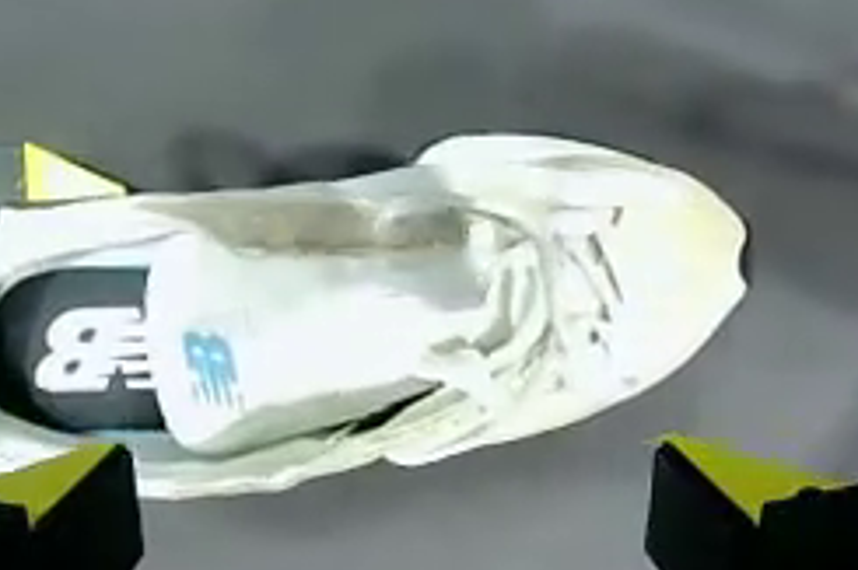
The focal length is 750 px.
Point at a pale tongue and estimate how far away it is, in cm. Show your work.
Position in the image: (267, 379)
Endpoints: (148, 344), (443, 344)
Size in pixels = 443 - 148 = 295 px
True size ≈ 8.3 cm
Depth = focal length * true size / size in pixels = 750 * 8.3 / 295 = 21.1 cm
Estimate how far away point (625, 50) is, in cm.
29.4
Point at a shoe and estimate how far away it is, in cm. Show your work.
Position in the image: (379, 298)
Endpoints: (294, 187), (339, 470)
Size in pixels = sqrt((339 - 294)^2 + (470 - 187)^2) = 287 px
True size ≈ 8.0 cm
Depth = focal length * true size / size in pixels = 750 * 8.0 / 287 = 20.9 cm
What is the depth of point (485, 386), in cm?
21.0
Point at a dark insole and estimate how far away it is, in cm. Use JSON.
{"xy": [57, 344], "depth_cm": 22.8}
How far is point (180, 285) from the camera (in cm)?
19.6
